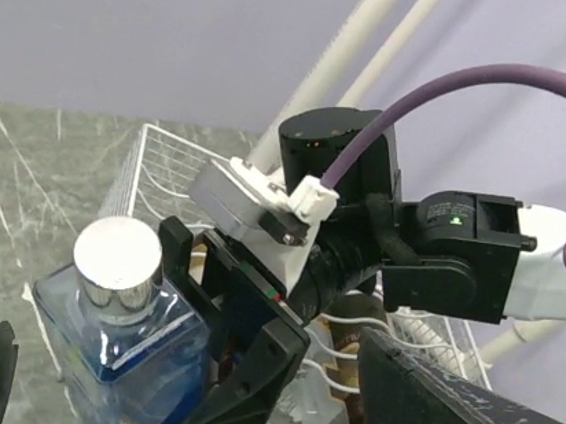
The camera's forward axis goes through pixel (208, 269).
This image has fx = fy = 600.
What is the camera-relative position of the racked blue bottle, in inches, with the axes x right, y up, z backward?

(-1.3, -0.9, -9.5)

